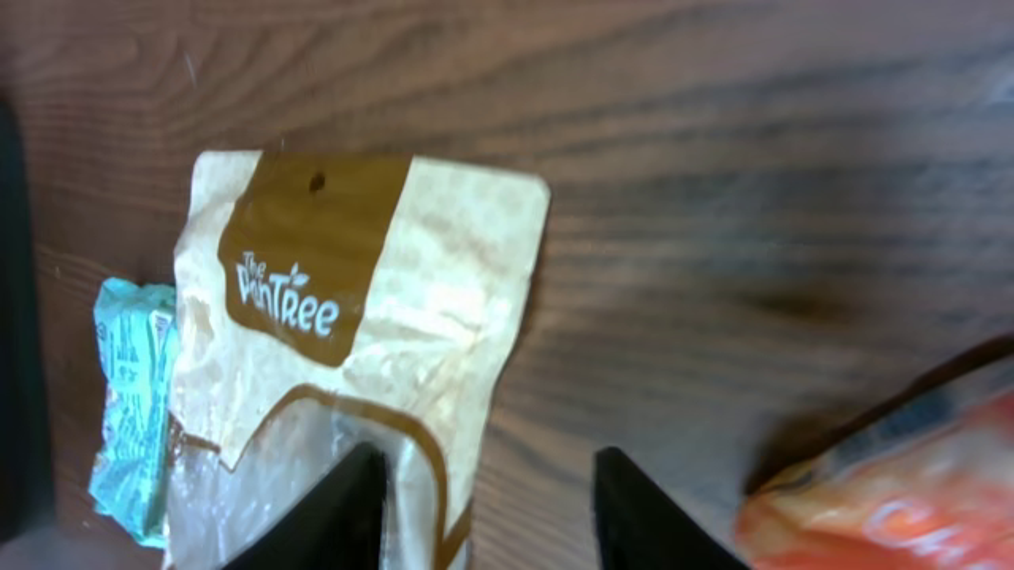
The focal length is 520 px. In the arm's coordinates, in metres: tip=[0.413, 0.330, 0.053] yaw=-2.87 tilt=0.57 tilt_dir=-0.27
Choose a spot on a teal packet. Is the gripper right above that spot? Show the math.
Teal packet: at (135, 309)
Where the gripper would land: (605, 378)
Offset right in the image: about -0.230 m
Offset up in the image: about -0.001 m
Image right, in the arm's axes = (cos(yaw), sin(yaw)) = (cos(-2.87), sin(-2.87)) = (-0.963, -0.268)
Image up, in the arm's axes = (-sin(yaw), cos(yaw)) = (0.268, -0.963)
Move = offset right * image right + offset up * image up = -0.230 * (-0.963, -0.268) + (-0.001) * (0.268, -0.963) = (0.221, 0.063) m
Target = tip + move = (0.413, 0.330) + (0.221, 0.063) = (0.634, 0.393) m
Distance to move = sqrt(0.221^2 + 0.063^2) = 0.230 m
Lined up (within 0.02 m)? 0.230 >= 0.02, so no
